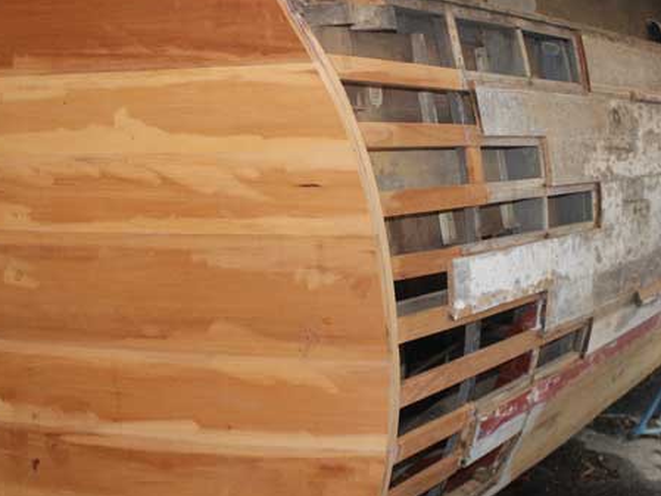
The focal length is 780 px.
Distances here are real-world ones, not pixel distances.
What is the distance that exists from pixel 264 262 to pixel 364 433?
401 mm

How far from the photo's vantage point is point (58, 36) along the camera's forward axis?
157 centimetres

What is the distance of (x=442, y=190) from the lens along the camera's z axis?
167 centimetres

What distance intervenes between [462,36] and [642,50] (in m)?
0.93

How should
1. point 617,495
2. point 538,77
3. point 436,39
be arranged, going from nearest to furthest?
point 436,39 → point 538,77 → point 617,495

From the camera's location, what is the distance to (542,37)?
212cm

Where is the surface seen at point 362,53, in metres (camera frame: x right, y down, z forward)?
(0.07, -0.41, 1.66)

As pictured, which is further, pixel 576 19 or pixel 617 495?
pixel 617 495

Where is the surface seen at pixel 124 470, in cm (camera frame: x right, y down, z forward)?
(-43, 47, 171)

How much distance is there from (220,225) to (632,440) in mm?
3199

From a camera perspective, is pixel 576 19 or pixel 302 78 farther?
pixel 576 19

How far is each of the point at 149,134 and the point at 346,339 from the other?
555 millimetres

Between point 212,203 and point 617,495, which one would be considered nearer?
point 212,203

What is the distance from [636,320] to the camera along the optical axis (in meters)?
2.70

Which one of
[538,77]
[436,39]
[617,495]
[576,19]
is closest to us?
[436,39]

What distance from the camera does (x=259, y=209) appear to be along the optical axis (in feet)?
5.00

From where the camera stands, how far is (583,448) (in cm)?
394

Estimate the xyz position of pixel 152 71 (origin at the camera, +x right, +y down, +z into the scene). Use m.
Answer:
(-0.34, -0.34, 1.53)

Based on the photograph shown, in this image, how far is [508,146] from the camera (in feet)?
6.18

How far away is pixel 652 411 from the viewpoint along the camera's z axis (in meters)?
4.08

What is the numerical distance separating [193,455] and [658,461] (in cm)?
286

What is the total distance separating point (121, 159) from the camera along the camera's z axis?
1572mm

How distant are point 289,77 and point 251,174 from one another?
0.20 meters
